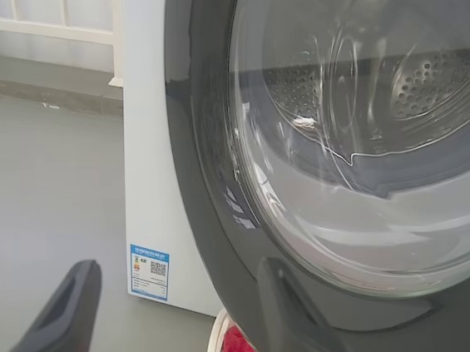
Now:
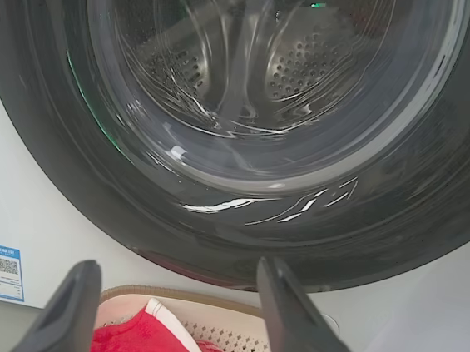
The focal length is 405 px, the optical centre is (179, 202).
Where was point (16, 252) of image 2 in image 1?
[166, 256]
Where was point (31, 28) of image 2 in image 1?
[198, 72]
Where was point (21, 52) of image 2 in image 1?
[189, 91]
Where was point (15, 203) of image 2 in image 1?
[168, 214]
